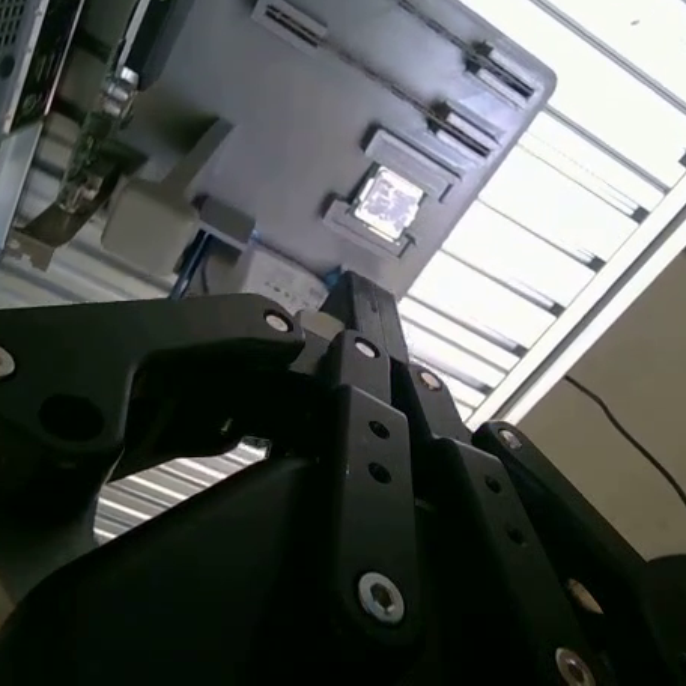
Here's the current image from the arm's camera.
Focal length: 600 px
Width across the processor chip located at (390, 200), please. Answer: Approx. 3.5 centimetres
